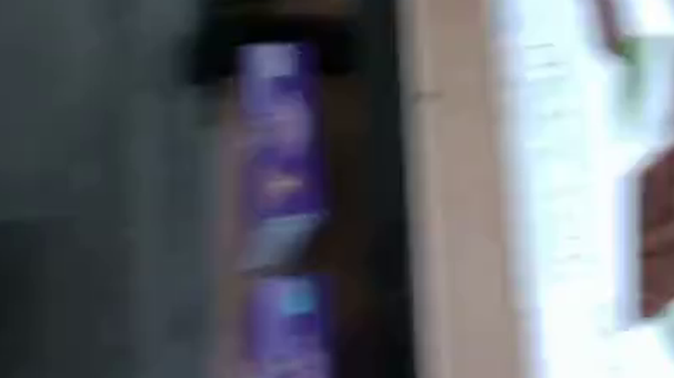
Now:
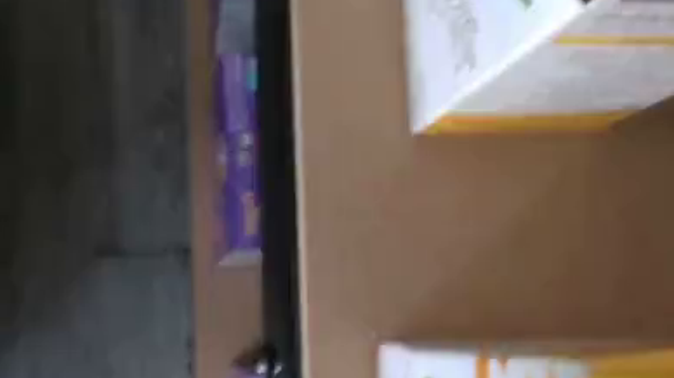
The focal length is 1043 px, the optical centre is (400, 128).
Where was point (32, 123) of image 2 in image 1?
[54, 340]
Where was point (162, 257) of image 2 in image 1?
out of view
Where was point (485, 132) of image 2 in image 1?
out of view
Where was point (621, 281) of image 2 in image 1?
out of view
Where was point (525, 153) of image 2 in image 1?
out of view
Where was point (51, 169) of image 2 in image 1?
out of view
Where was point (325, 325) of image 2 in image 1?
out of view
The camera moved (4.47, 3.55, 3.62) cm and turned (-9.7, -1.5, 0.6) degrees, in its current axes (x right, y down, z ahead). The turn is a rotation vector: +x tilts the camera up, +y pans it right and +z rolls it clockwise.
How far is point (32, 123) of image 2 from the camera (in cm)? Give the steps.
Match in image 1: (54, 340)
Lens distortion: small
With the camera's turn undone = (54, 340) rotated by (9.7, 1.5, -0.6) degrees = (92, 163)
Parallax in x = 92 - 32 = 60 px
Pixels from centre = 92 - 400 = -308 px
Depth = (focal length × move right - pixels from centre × move ahead) / parallax = (1043 × 4.47 - (-308) × 3.62) / 60 = (4662.21 - (-1114.96)) / 60 = 5777.17 / 60 = 96.3 cm
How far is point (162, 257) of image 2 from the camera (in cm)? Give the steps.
Match in image 1: out of view, so can't triangulate
Depth ≈ 95.8 cm
